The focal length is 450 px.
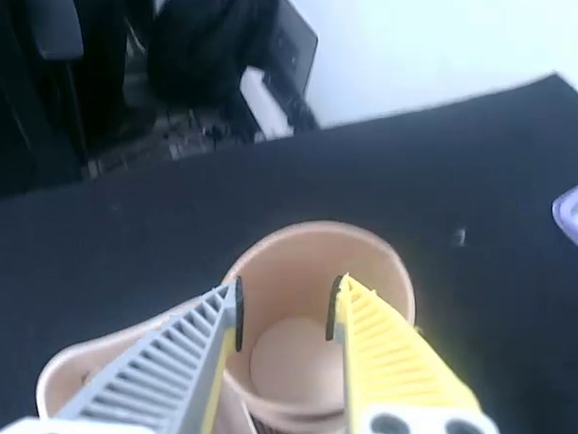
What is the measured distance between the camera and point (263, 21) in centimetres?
108.7

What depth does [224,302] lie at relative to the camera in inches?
4.52

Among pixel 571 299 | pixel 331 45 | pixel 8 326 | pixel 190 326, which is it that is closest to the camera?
pixel 190 326

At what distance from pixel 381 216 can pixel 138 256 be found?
23.2cm

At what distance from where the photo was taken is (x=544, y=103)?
56.4 centimetres

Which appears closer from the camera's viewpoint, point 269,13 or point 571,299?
point 571,299

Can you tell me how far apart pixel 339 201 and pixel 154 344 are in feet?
1.19

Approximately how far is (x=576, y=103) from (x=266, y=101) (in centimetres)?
72.3

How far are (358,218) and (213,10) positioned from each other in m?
0.82

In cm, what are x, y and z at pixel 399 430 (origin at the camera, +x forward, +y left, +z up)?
(7.6, -1.8, -3.5)

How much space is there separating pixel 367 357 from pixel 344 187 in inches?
14.55

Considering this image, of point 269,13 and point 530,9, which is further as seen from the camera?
point 269,13

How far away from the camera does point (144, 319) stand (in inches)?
14.18

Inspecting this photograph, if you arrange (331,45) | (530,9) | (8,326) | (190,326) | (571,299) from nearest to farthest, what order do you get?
1. (190,326)
2. (8,326)
3. (571,299)
4. (530,9)
5. (331,45)

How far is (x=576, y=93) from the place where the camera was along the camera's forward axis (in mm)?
583

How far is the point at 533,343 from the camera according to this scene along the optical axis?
1.292 feet

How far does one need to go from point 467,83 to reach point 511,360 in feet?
1.49

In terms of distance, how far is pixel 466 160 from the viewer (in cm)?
49.8

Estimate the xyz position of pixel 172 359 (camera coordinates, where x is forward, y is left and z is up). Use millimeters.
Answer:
(93, 24, -29)

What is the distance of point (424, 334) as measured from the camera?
0.39 meters

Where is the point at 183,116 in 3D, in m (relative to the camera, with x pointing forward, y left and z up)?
(1.405, 0.333, 0.317)

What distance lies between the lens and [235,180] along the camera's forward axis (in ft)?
1.46

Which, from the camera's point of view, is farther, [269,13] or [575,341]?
[269,13]
